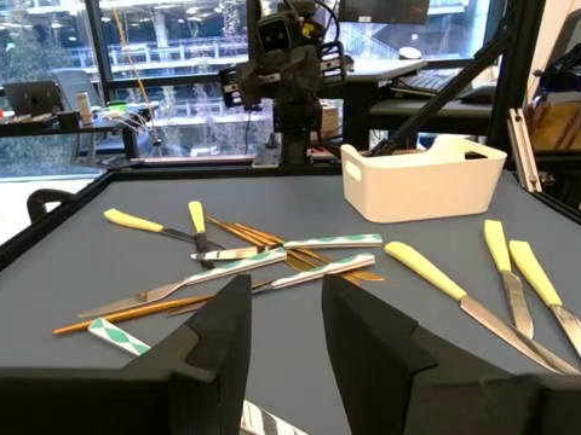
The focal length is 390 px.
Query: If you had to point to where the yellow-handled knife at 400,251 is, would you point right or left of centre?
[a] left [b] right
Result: b
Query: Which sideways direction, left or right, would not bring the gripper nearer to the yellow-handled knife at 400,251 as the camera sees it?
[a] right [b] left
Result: b
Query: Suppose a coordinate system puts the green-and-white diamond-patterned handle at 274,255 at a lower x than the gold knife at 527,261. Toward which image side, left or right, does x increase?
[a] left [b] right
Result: b
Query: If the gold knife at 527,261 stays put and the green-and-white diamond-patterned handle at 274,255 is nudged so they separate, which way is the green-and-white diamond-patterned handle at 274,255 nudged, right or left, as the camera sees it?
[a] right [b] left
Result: b
